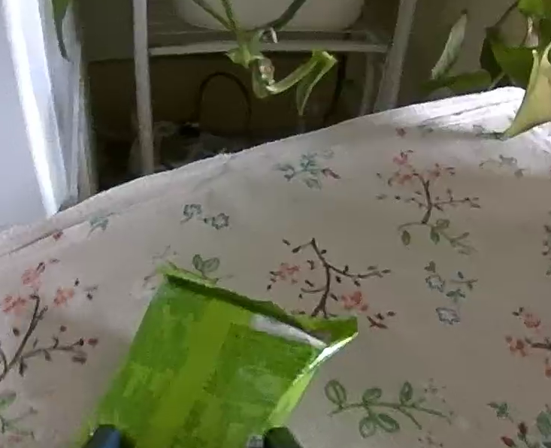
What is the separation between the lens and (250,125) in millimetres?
726

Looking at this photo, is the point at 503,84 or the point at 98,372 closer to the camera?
the point at 98,372

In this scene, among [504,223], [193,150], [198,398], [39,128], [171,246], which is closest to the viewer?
[198,398]

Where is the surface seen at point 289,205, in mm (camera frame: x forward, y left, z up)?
(257, -6, 8)

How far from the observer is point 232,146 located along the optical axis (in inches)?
27.84

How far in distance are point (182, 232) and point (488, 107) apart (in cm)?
23.3

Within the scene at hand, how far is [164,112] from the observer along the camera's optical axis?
0.711m

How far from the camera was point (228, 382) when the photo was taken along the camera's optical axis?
14.2 centimetres

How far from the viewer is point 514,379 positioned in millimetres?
193

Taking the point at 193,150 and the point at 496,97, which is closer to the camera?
the point at 496,97

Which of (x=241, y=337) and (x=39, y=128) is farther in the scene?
(x=39, y=128)

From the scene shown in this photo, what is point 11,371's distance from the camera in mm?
175

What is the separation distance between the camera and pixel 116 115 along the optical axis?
53.4 centimetres

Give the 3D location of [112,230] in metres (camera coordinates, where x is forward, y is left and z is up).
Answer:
(0.234, 0.070, -0.002)

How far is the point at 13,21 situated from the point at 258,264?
132 mm

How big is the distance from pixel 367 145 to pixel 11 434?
0.753 ft

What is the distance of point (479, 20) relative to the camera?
0.384 metres

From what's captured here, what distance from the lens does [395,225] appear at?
0.830 ft

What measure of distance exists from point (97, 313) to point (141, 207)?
63mm

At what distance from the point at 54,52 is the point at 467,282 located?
0.221m

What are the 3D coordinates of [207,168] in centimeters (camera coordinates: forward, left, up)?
(27.2, 3.3, 2.7)

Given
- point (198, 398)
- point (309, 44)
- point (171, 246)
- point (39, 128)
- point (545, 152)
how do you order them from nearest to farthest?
point (198, 398)
point (39, 128)
point (171, 246)
point (545, 152)
point (309, 44)
